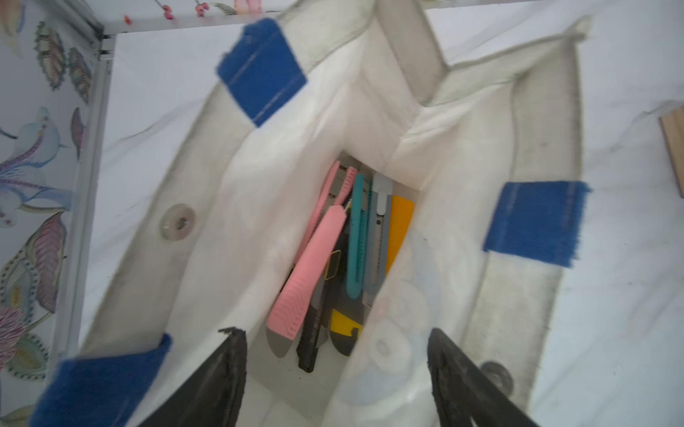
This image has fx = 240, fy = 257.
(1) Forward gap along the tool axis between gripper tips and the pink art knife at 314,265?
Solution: Around 15.5 cm forward.
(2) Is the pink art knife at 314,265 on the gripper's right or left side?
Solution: Confirmed: left.
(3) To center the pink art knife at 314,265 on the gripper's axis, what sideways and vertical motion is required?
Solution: It's 2.8 cm left and 9.2 cm down.
